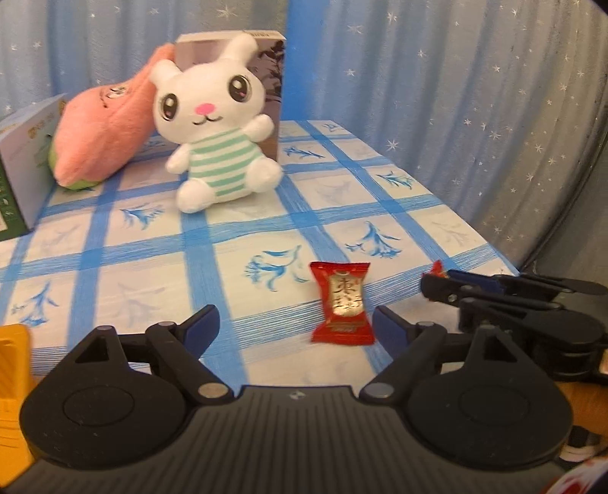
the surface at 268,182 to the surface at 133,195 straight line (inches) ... 7
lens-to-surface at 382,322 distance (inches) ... 5
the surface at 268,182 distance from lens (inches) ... 12
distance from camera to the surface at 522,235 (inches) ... 35
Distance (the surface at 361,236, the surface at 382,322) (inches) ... 7
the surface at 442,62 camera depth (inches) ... 19
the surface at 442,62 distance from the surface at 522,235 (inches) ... 32
